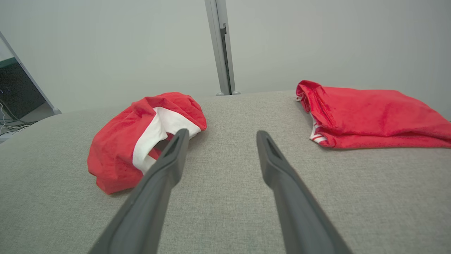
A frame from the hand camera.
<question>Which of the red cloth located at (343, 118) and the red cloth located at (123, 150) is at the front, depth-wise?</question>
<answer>red cloth located at (123, 150)</answer>
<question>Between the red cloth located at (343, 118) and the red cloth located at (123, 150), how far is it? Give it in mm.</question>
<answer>301</answer>
